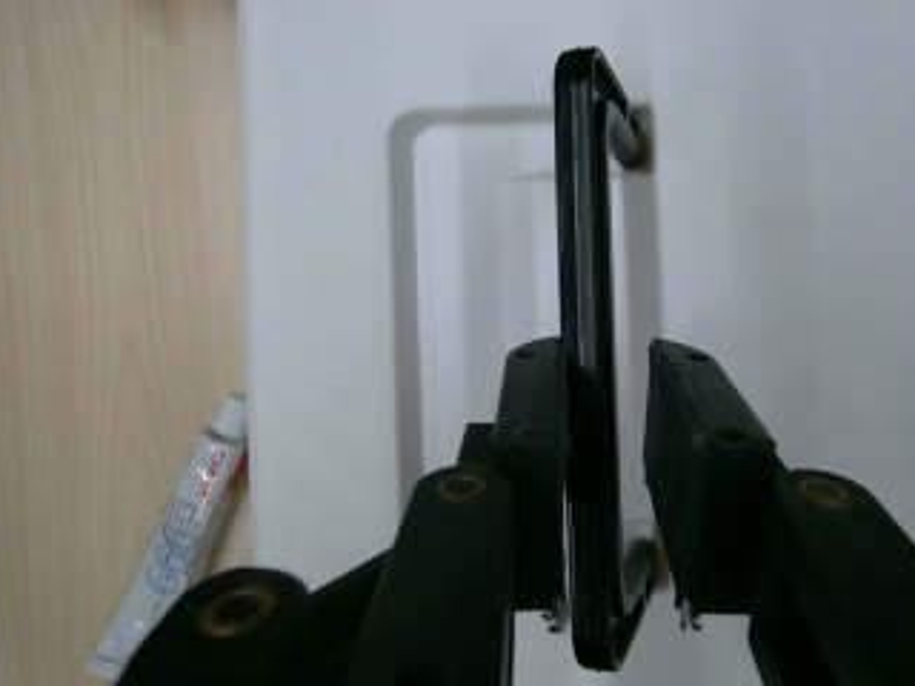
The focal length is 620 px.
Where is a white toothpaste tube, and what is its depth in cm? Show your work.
Position in the image: (187, 533)
Opposite edges: (157, 530), (208, 555)
Apparent span = √((208 - 157)² + (555 - 530)²) = 57 px
Actual span ≈ 2.3 cm
Distance = focal length × actual span / apparent span = 620 × 2.3 / 57 = 25.0 cm
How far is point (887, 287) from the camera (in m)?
0.138
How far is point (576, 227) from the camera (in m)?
0.092
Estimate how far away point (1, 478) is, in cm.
27.1
